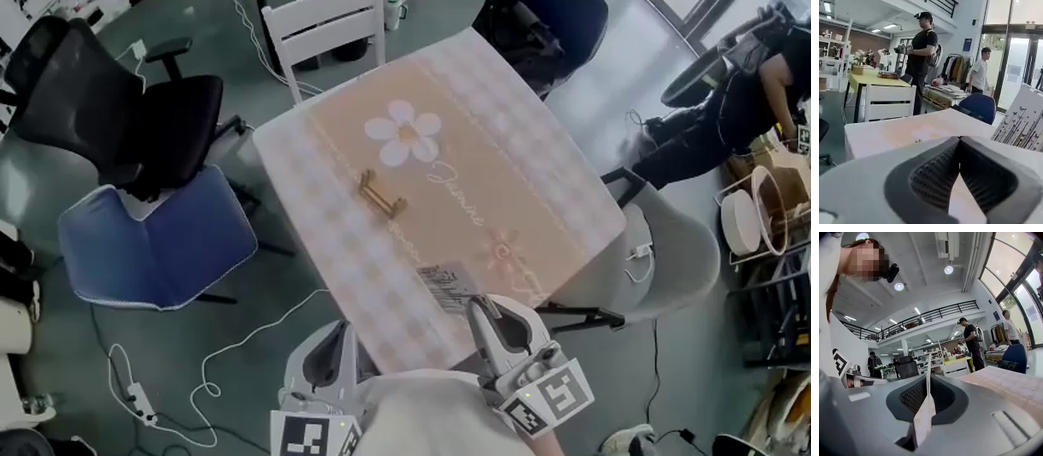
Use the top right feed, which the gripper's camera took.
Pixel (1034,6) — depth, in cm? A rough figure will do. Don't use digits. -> two hundred eleven centimetres
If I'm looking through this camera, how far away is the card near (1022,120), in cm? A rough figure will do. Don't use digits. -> nineteen centimetres
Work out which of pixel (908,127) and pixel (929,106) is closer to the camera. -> pixel (908,127)
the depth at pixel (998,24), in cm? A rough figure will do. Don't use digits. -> three hundred three centimetres
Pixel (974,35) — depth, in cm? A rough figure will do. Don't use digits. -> three hundred fifty-nine centimetres
